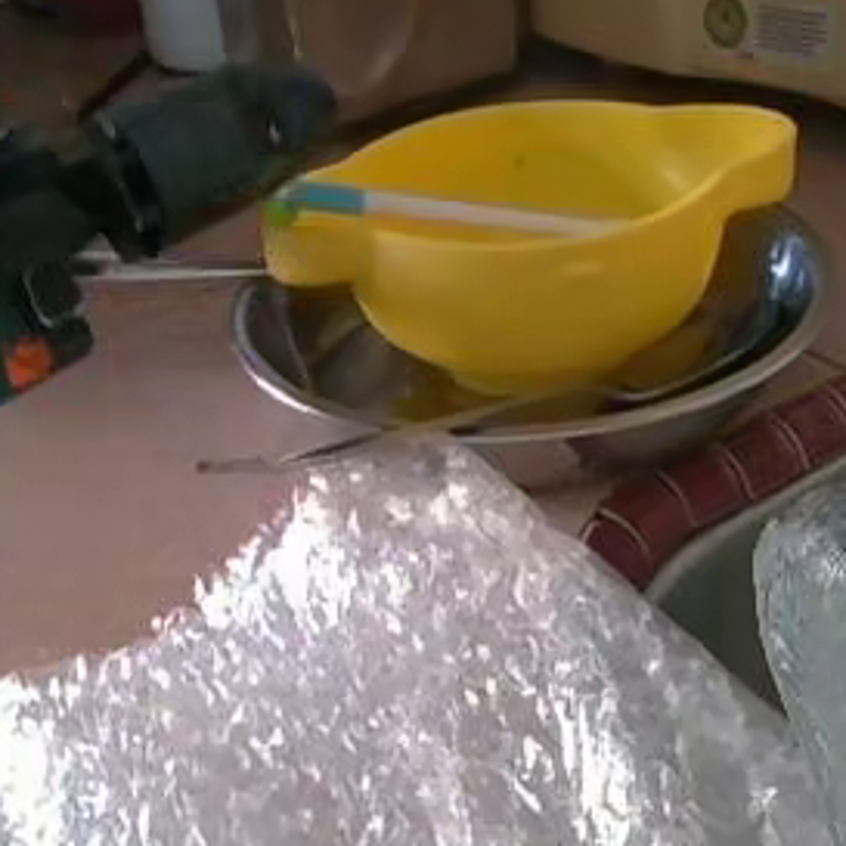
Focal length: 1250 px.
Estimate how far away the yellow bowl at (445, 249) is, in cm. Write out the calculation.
True size ≈ 11.7 cm
Endpoints: (264, 249), (717, 249)
Apparent size = 717 − 264 = 453 px
Distance from the camera = focal length × true size / apparent size = 1250 × 11.7 / 453 = 32.3 cm
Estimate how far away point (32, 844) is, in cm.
22.5
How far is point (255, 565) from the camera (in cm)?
26.8
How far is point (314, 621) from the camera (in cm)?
24.9
